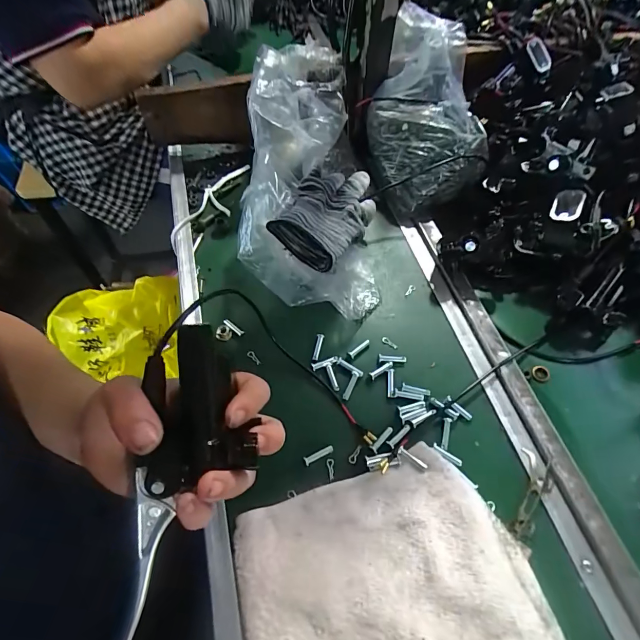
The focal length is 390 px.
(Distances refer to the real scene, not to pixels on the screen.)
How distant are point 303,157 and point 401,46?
0.21 metres

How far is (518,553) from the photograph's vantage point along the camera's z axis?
28.7 centimetres

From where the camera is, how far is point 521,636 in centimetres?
26.2

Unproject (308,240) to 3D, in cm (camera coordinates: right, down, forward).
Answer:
(-1.1, -7.5, 36.9)

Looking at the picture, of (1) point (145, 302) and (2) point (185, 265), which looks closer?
(2) point (185, 265)

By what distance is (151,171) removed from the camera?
2.444 feet

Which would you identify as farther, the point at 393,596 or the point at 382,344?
the point at 382,344

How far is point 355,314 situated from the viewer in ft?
1.32

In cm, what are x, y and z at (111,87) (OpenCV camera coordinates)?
(-29.1, -32.5, 54.5)

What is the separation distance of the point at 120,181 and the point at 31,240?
1.03 metres

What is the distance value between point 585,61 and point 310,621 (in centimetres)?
61.1

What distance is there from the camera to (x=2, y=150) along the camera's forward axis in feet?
4.43

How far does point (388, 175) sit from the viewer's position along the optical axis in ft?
1.58

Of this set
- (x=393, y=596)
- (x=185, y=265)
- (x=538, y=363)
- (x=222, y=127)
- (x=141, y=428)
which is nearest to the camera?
(x=141, y=428)

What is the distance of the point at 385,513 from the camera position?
0.979 feet

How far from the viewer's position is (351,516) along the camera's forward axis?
303 mm

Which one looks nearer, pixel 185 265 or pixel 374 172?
pixel 185 265

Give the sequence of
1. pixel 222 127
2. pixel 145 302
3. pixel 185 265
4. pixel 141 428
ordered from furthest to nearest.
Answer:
pixel 145 302 → pixel 222 127 → pixel 185 265 → pixel 141 428

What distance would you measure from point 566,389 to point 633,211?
214 mm

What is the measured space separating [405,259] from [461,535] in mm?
284

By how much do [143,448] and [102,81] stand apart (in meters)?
0.58

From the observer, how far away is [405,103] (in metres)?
0.48

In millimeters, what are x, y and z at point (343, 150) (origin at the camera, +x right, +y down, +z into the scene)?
(32, -230, 530)
